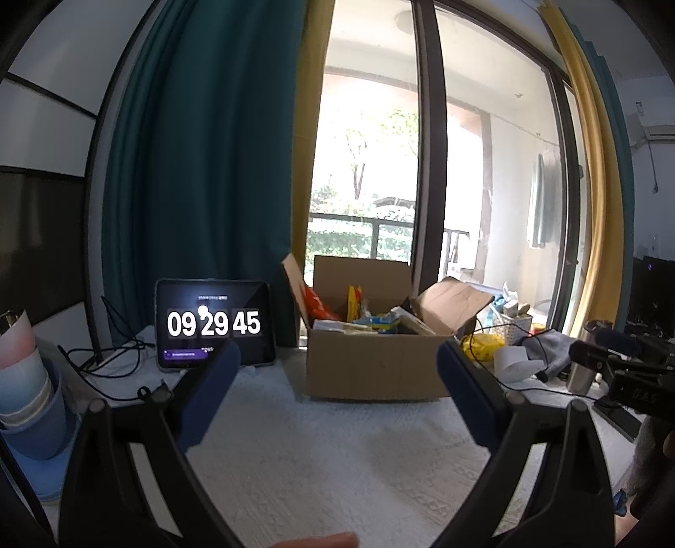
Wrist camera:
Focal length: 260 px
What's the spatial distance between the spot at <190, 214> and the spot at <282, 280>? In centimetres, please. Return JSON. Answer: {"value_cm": 24}
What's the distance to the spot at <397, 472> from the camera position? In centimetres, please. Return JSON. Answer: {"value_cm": 26}
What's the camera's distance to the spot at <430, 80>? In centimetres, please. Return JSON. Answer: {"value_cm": 60}
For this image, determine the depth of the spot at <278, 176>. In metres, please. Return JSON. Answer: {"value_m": 0.48}
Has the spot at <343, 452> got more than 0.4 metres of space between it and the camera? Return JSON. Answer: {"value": false}
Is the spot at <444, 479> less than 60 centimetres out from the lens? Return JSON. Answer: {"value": true}
